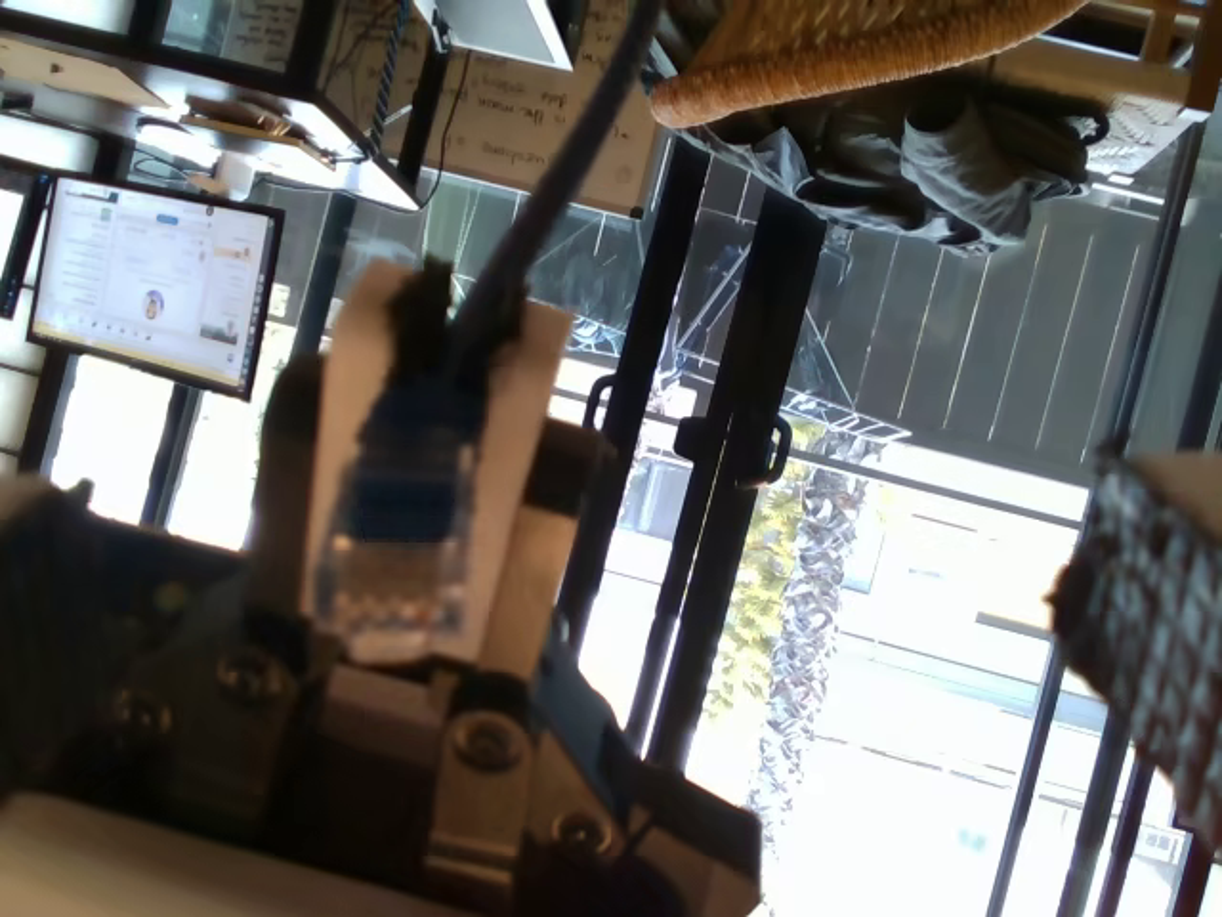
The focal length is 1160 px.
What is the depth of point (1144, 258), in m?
3.127
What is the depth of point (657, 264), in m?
2.695
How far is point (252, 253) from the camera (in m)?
2.087
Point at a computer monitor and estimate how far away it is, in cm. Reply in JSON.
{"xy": [155, 277], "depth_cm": 218.3}
